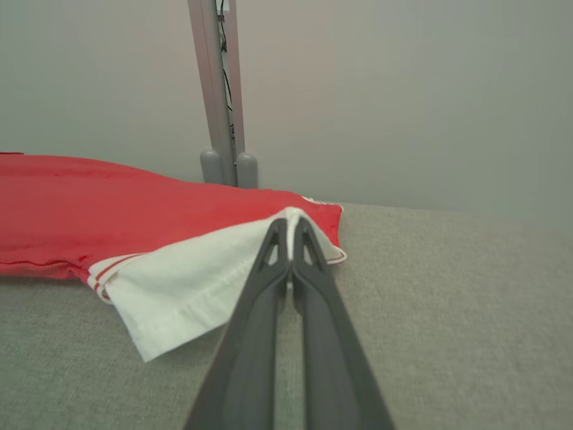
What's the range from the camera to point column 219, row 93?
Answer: Close to 47.6 cm.
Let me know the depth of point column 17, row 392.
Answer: Roughly 14.1 cm from the viewpoint.
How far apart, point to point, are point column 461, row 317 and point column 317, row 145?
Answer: It comes to 37.9 cm.
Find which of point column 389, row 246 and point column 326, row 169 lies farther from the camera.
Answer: Point column 326, row 169, it's more distant.
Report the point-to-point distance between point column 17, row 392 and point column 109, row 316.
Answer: Somewhere around 5.2 cm.
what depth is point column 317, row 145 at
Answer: 50.9 cm, roughly.
